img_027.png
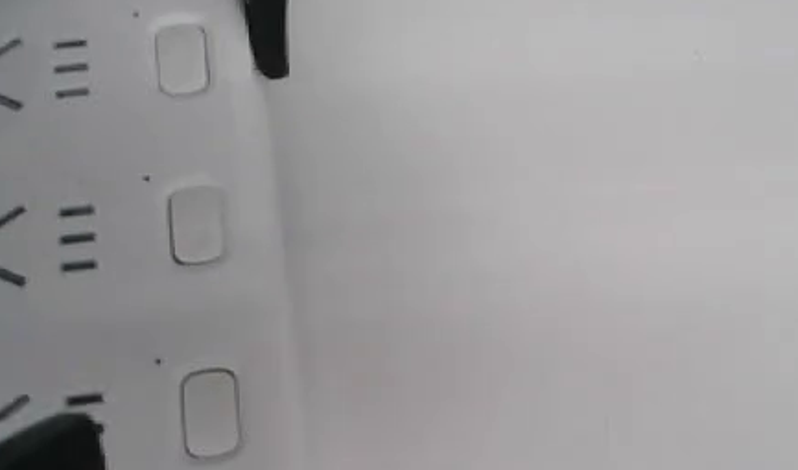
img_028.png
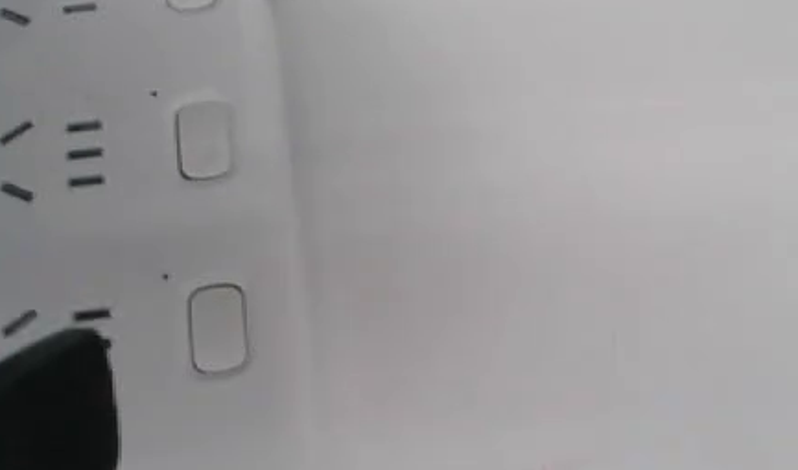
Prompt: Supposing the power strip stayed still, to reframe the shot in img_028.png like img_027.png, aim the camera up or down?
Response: Up

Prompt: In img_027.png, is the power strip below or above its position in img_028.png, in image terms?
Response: Below

